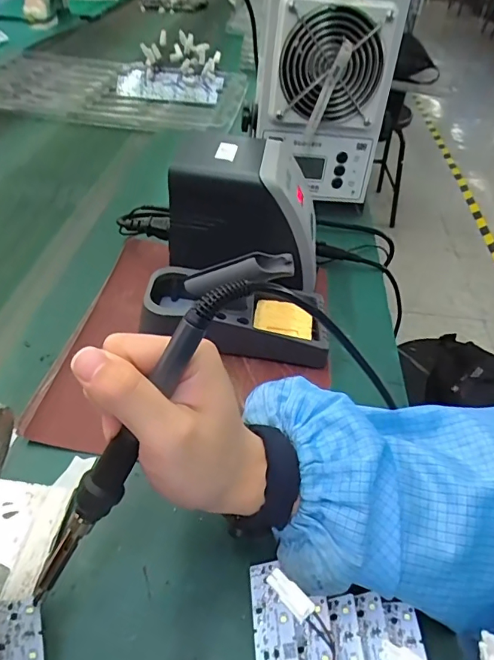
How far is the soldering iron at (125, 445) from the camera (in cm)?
23.6
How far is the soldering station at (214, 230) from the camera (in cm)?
45.1
